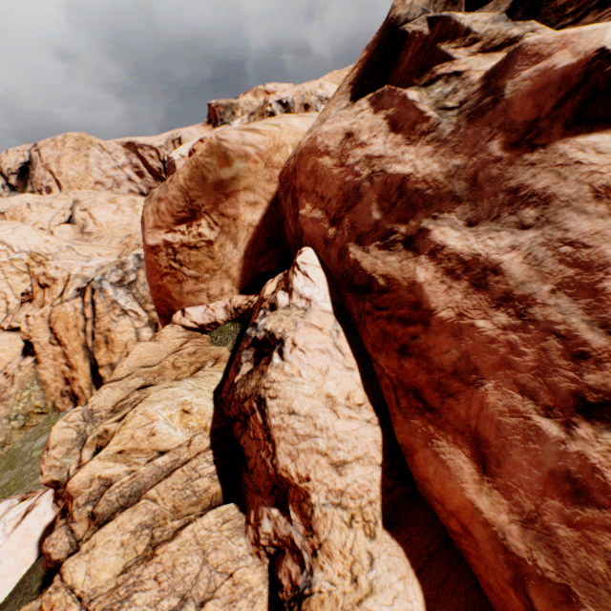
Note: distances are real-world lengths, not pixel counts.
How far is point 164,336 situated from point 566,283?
5.09 m

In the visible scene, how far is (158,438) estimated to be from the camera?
363 cm

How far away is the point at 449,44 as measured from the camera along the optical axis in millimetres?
3316

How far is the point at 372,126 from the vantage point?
3.38 m

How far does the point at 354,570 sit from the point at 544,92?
13.0ft

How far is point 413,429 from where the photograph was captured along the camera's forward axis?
101 inches

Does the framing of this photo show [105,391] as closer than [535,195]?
No

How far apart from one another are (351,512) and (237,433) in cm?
153

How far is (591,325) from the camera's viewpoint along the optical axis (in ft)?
5.94

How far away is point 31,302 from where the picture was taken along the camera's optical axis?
2392cm

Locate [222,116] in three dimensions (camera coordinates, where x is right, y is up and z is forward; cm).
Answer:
(-1894, 4324, 7006)

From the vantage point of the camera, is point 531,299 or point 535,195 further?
point 535,195

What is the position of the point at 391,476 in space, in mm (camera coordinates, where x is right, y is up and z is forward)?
(782, -1550, 2764)

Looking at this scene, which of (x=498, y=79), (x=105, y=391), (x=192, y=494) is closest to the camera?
(x=498, y=79)

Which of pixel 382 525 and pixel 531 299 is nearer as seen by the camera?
pixel 531 299

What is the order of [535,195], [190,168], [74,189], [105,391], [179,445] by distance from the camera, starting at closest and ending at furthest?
[535,195] → [179,445] → [105,391] → [190,168] → [74,189]

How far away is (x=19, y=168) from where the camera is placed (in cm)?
7888

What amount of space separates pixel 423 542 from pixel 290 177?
418 cm

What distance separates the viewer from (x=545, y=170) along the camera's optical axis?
2217 millimetres

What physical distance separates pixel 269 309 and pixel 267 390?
3.39 feet

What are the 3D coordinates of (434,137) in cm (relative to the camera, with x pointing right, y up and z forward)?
(122, 159, 289)

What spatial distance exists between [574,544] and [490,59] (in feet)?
13.0

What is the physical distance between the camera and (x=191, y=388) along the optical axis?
399 centimetres
